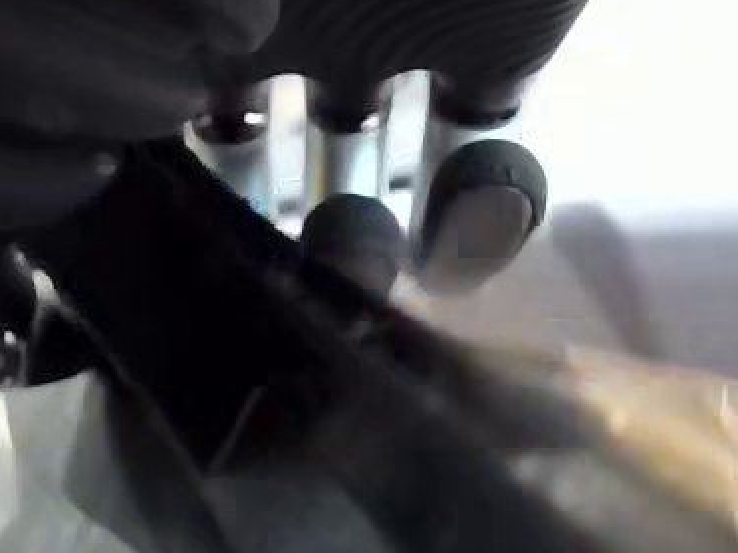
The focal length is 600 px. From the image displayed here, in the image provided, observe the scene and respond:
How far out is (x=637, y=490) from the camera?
0.228 feet

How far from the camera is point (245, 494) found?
8.5 cm

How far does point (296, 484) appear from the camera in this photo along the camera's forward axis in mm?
84

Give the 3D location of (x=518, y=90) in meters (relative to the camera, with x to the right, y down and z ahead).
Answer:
(0.025, -0.032, 0.113)

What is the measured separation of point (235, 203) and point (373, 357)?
3.5 cm

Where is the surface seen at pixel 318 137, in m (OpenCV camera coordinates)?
(-0.010, -0.028, 0.121)

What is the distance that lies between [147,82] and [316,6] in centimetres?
3.4

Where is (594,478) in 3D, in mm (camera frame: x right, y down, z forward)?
(24, 22, 69)

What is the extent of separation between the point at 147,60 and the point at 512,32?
0.061m

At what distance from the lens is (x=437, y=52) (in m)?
0.100

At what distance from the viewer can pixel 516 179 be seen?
116 mm

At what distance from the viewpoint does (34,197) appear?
61 millimetres

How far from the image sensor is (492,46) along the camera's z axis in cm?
10.0

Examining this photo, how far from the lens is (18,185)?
5.8 cm

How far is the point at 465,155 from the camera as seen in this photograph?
11.7cm

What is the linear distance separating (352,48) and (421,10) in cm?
1.2

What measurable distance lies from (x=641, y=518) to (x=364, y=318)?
40 millimetres
